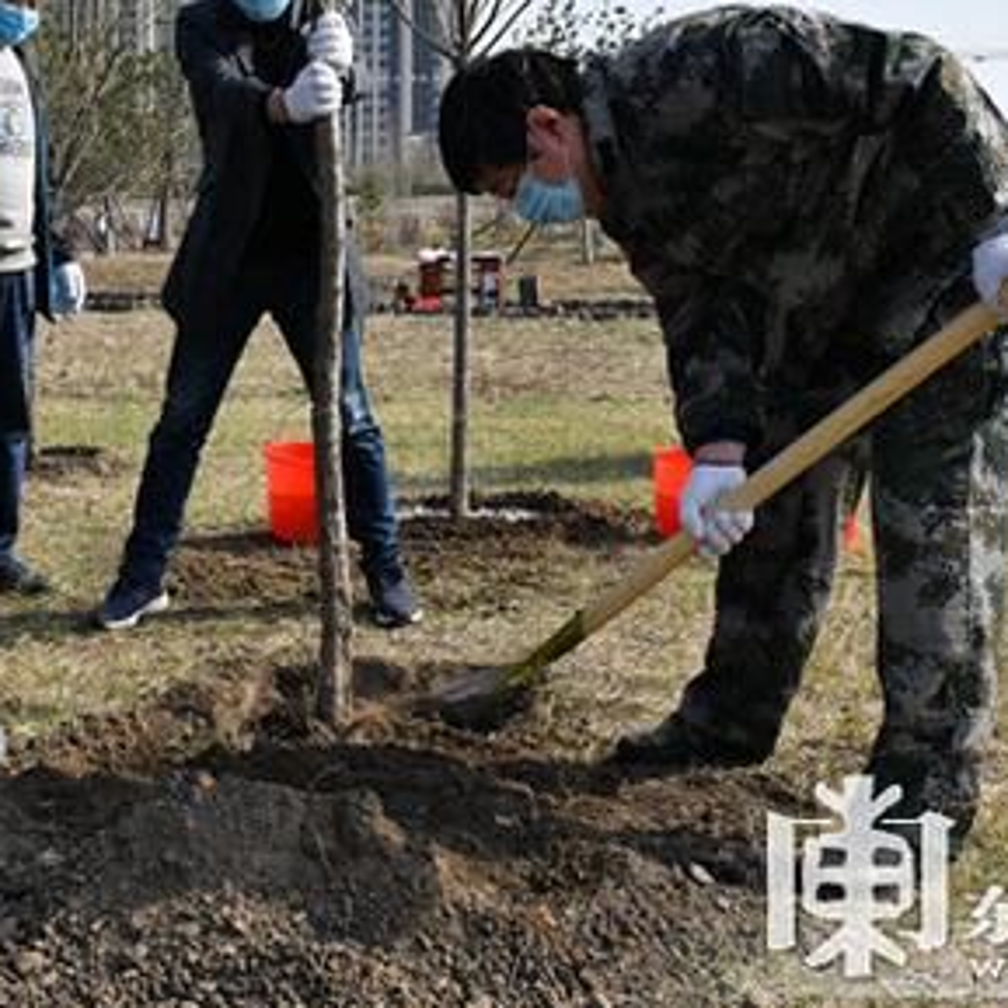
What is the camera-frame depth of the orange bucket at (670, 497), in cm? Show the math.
Edges: (673, 445), (662, 538)
Real span across the line of sight ≈ 30.5 cm
Apparent span = √((673 − 662)² + (538 − 445)²) = 94 px
Focal length ≈ 1820 px
Distance = focal length × real span / apparent span = 1820 × 30.5 / 94 = 590.5 cm
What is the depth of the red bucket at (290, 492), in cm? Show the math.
Edges: (288, 439), (293, 545)
Real span across the line of sight ≈ 35.2 cm
Apparent span = √((293 − 288)² + (545 − 439)²) = 106 px
Distance = focal length × real span / apparent span = 1820 × 35.2 / 106 = 604.4 cm
